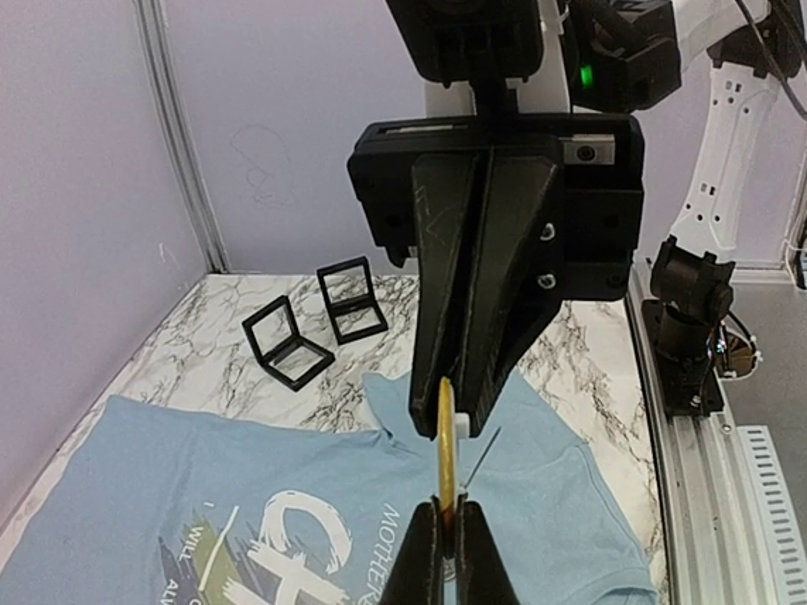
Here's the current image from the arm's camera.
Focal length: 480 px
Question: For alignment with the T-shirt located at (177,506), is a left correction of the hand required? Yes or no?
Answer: yes

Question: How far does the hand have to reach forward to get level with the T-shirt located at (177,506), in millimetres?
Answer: 198

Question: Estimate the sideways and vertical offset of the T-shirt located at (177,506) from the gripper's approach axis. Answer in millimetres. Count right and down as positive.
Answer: (-276, 293)

